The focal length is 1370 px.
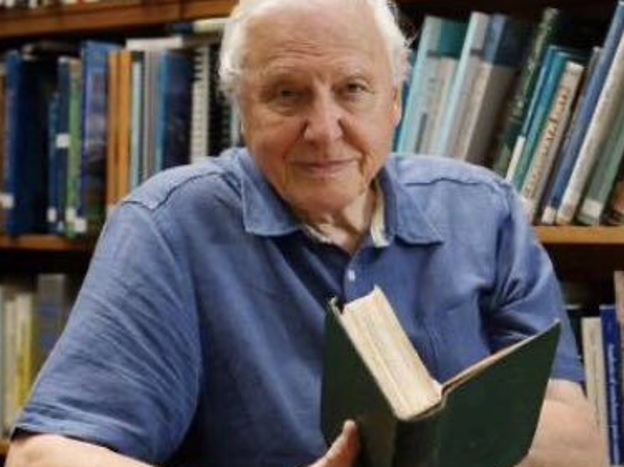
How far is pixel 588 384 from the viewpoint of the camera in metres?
1.95

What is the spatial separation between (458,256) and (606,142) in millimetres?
499

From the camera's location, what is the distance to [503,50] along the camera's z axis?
201 centimetres

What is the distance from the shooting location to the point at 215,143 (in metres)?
2.30

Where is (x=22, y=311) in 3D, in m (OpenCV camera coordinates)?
(-0.54, 0.15, 2.57)

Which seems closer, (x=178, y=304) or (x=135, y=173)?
(x=178, y=304)

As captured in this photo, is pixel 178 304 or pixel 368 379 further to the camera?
pixel 178 304

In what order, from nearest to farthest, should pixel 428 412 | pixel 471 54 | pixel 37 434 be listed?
pixel 428 412 → pixel 37 434 → pixel 471 54

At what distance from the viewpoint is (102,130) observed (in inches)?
93.6

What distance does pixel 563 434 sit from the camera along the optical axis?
57.3 inches

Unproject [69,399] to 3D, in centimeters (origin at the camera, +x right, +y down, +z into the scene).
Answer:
(-23, 16, 131)

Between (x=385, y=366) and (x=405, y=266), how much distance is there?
40 cm

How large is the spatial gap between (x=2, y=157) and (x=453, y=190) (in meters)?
1.23

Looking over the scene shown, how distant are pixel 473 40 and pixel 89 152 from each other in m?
0.74

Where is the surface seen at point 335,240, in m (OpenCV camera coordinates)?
(0.03, 0.01, 1.49)

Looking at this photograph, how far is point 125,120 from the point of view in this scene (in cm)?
234

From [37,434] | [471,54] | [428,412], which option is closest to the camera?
[428,412]

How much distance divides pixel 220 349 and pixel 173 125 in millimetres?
958

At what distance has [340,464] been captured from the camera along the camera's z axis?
3.68 ft

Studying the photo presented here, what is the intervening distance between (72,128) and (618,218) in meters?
1.00

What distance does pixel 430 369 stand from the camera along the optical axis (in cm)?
146

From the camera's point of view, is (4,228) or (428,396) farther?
(4,228)

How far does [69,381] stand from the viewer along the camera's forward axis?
52.1 inches
